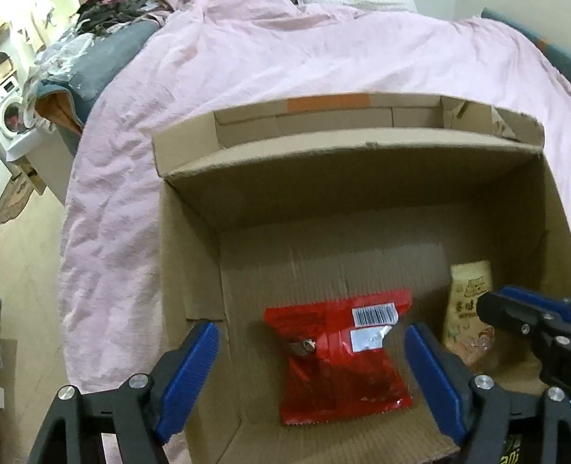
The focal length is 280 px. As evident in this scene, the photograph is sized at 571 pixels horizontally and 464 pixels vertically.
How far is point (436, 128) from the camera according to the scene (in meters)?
0.30

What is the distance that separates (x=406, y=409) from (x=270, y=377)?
0.11m

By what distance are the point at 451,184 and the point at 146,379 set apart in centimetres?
23.5

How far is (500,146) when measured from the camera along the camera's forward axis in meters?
0.14

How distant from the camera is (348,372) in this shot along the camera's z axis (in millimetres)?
164

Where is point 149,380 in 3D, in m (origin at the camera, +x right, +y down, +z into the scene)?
(-0.046, 0.047, 0.075)

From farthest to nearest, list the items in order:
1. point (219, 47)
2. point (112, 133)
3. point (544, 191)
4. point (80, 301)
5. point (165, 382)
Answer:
point (219, 47) > point (112, 133) > point (80, 301) > point (544, 191) > point (165, 382)

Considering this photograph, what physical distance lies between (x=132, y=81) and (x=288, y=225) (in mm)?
342

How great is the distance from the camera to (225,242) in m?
0.24

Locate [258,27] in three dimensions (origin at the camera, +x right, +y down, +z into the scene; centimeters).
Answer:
(-8.9, -57.3, 63.3)

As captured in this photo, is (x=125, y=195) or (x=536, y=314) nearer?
(x=536, y=314)

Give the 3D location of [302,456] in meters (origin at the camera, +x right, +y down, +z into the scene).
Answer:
(0.007, 0.137, 0.131)

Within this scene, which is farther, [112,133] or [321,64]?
[321,64]

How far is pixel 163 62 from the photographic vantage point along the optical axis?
15.21 inches

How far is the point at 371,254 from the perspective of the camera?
0.755ft

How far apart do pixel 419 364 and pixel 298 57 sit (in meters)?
0.68

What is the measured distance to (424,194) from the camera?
215 mm

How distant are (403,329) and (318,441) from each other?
0.11m

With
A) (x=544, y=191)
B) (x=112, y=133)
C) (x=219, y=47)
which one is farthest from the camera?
(x=219, y=47)

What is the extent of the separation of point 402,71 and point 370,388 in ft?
1.82

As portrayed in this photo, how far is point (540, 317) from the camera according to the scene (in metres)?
0.09

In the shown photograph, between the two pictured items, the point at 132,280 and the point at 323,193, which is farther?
the point at 132,280

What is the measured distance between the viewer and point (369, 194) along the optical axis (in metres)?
0.21
